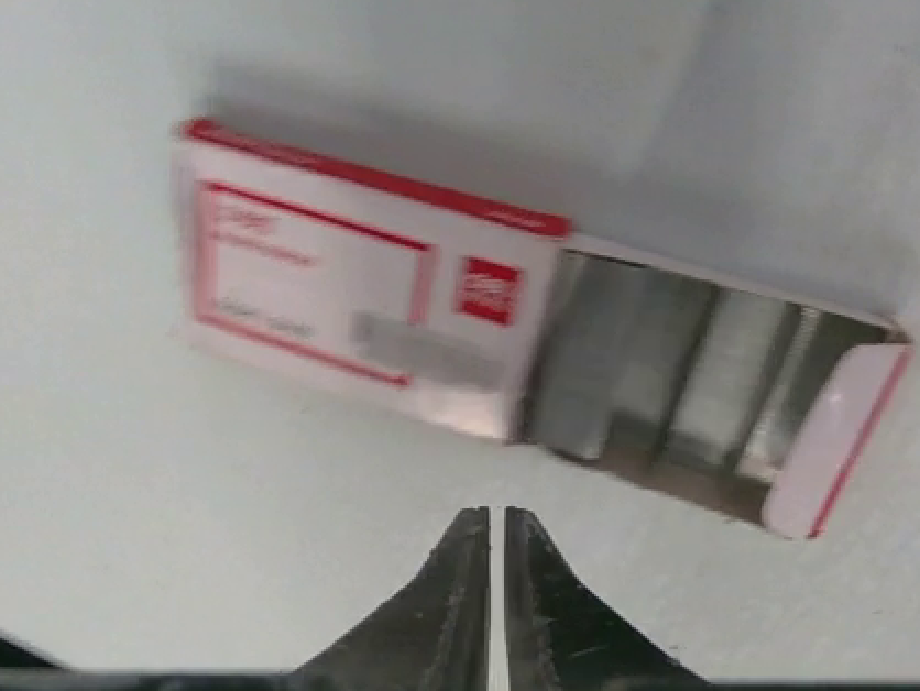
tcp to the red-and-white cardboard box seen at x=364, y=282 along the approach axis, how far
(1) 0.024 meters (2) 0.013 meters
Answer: 1
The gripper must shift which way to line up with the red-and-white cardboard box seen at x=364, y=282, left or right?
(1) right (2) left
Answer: 2
